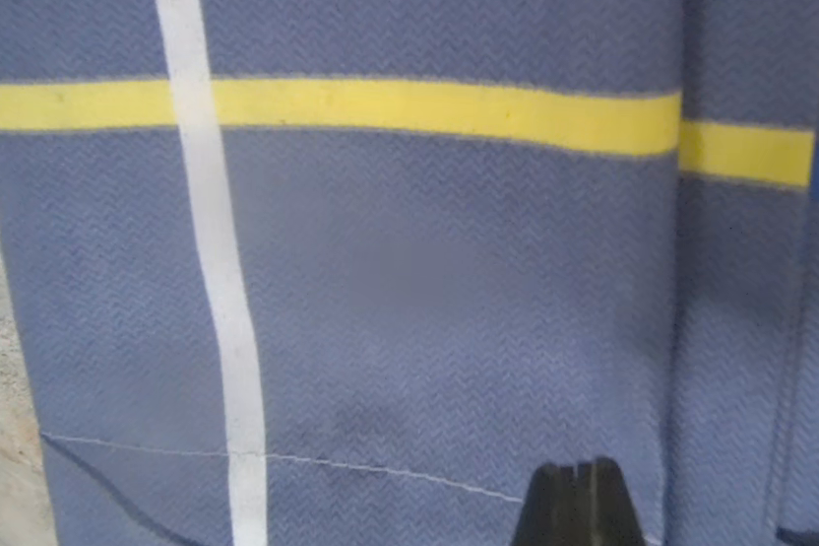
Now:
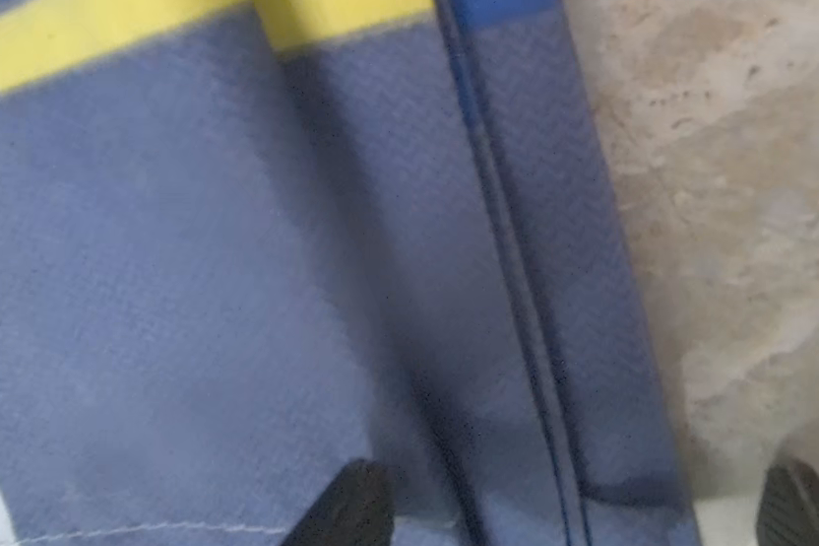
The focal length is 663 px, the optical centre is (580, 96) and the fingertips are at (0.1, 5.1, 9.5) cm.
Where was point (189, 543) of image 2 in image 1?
[423, 492]
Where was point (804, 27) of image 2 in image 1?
out of view
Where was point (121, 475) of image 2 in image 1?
[379, 424]
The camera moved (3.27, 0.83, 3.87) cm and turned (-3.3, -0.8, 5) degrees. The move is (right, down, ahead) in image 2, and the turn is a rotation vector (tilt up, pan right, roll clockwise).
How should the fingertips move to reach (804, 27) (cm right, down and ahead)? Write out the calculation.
In image 1: out of view, so can't triangulate
Estimated depth: about 7.8 cm
Right of the camera = (x - centre x) * depth / focal length = (804 - 580) * 7.8 / 663 = 2.6 cm
Down from the camera = (y - centre y) * depth / focal length = (27 - 96) * 7.8 / 663 = -0.8 cm
Offset = (right, down, depth) - fingertips = (2.6, -0.8, 7.8) - (0.1, 5.1, 9.5) = (2.5, -5.9, -1.7) cm
Between the fingers? no
